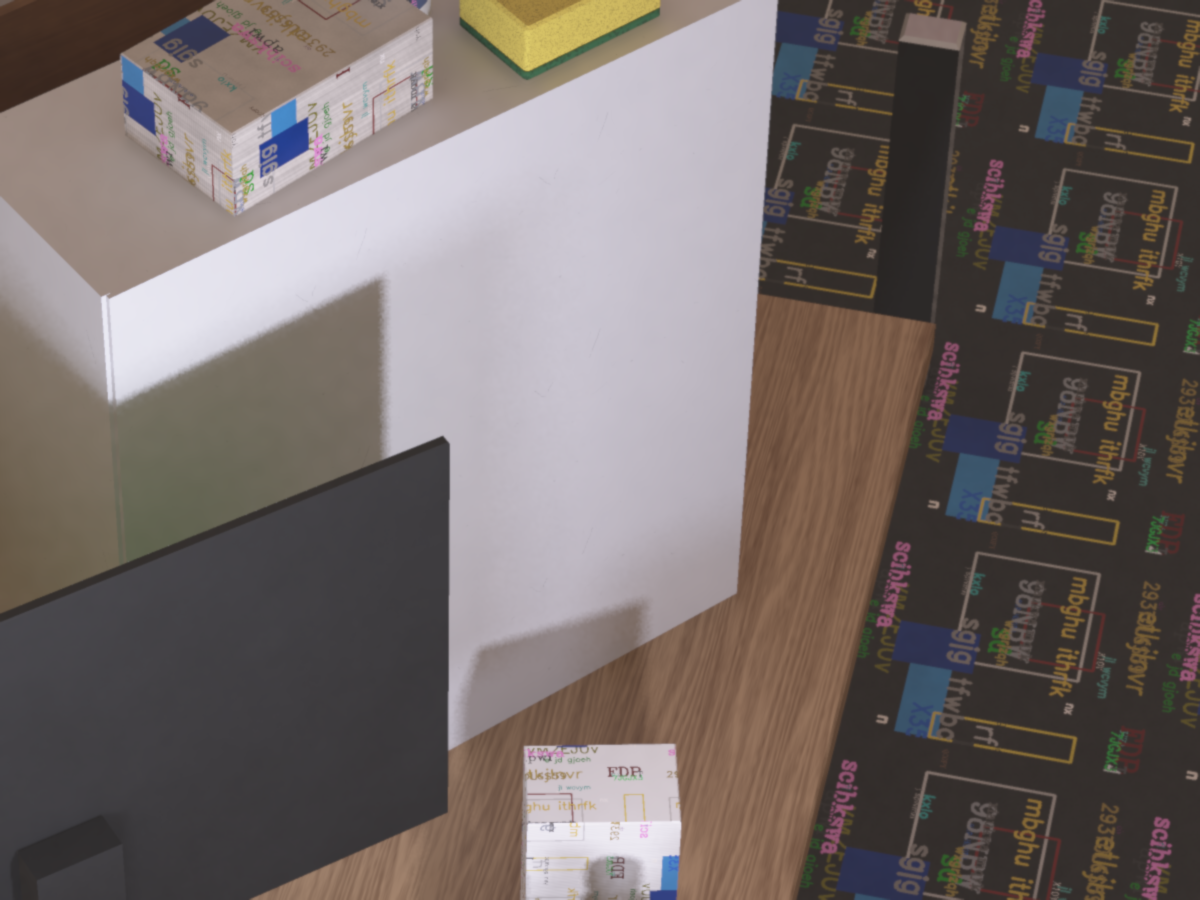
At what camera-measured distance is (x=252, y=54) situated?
265.7cm

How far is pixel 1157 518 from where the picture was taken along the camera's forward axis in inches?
171.37

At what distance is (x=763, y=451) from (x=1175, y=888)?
0.91 m

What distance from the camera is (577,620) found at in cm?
309.4

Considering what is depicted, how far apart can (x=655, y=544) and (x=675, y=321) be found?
20.2 centimetres

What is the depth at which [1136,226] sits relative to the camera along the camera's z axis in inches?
183.09

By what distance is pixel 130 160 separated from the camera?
2.68 m

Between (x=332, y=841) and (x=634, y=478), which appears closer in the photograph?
(x=332, y=841)

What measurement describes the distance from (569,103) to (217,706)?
1.386ft

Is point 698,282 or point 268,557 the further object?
point 698,282

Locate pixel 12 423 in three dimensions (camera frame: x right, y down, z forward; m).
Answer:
(-0.359, -0.016, 2.797)

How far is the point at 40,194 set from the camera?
8.728 feet

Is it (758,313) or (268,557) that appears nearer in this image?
(268,557)

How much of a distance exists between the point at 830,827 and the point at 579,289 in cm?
128.7

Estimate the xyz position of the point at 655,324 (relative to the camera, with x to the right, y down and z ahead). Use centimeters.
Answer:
(3.6, -8.1, 294.9)

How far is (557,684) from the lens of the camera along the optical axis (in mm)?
3125

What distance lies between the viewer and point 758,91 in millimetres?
2871
